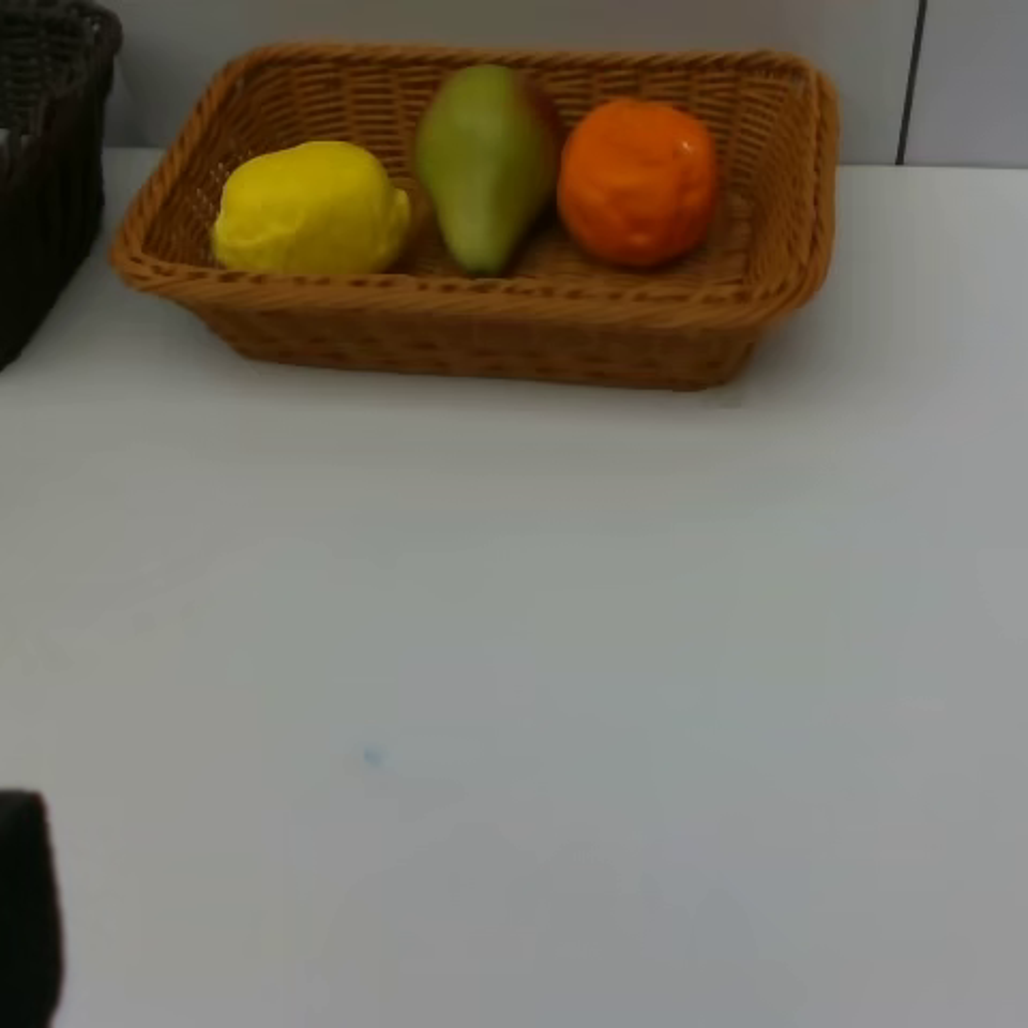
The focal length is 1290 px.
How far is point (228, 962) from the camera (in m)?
0.399
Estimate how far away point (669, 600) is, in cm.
48.4
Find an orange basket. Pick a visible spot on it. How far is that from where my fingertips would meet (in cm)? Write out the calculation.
Where the fingertips would meet: pixel (581, 851), depth ≈ 12.0 cm
Orange basket: pixel (493, 343), depth ≈ 54.8 cm
Forward = object depth − fingertip depth = 54.8 − 12.0 = 42.8 cm
Right of the fingertips ≈ -2.0 cm
Down from the fingertips ≈ -10.6 cm
Distance = √(forward² + right² + down²) = √(42.8² + (-2.0)² + (-10.6)²) = 44.1 cm
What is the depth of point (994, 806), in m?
0.414
